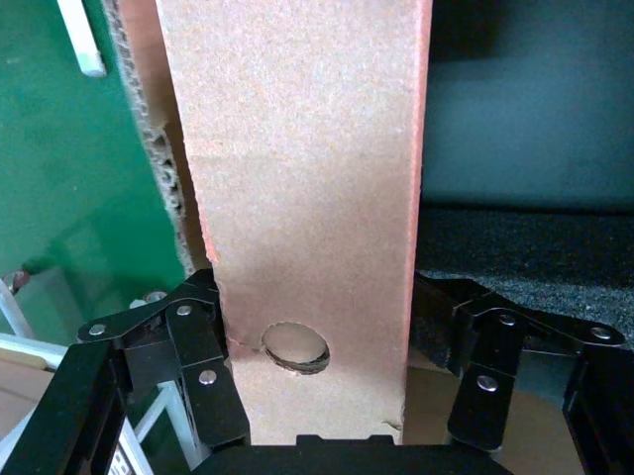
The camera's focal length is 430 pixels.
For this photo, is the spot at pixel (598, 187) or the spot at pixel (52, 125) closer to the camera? spot at pixel (598, 187)
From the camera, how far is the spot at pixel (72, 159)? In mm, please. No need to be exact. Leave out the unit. 1203
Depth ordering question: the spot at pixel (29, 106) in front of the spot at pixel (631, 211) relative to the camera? No.
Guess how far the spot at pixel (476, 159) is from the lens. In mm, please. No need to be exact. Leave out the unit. 377
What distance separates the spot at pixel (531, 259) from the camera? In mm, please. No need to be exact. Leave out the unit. 316
